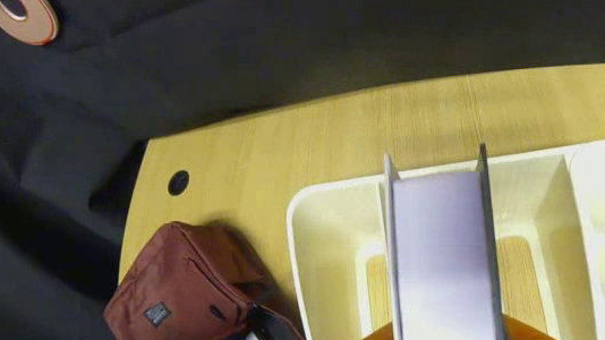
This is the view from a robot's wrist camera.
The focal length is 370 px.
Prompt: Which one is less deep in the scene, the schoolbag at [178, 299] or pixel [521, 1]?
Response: Pixel [521, 1].

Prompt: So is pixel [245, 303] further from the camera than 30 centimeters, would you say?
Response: Yes.

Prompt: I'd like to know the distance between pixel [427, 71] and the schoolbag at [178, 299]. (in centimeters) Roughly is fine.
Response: 50 centimeters.

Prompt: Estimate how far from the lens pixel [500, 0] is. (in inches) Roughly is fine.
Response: 12 inches.

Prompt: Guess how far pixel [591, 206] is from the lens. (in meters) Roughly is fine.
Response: 0.22 meters.

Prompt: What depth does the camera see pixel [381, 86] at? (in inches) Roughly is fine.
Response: 23 inches.

